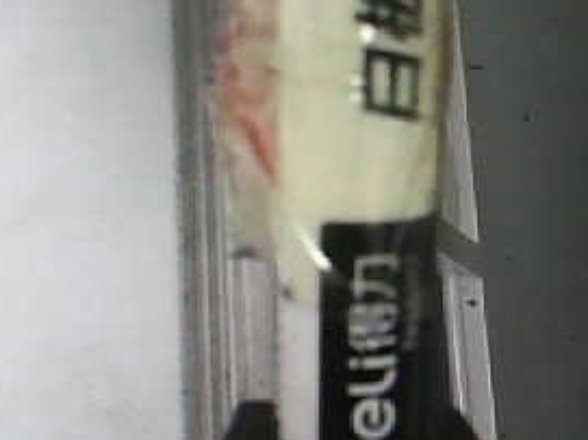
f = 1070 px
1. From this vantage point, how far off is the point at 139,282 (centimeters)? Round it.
19 cm
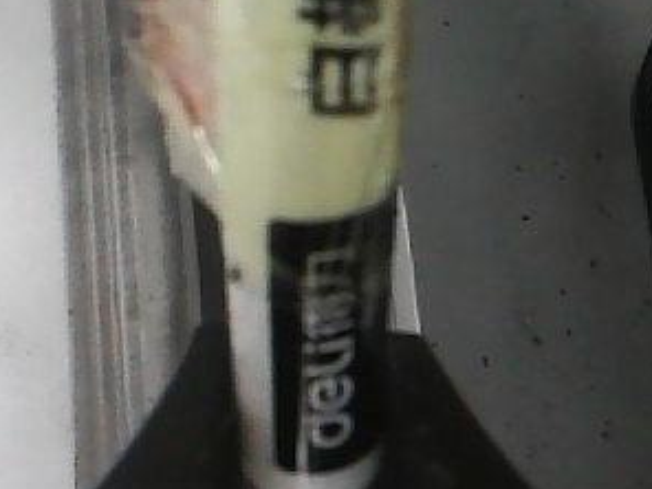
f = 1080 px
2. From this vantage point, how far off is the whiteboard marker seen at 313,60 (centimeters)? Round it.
7 cm
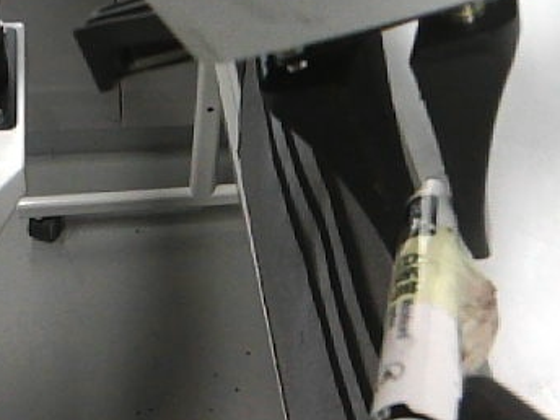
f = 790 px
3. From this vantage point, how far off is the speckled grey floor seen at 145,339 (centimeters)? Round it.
117 cm
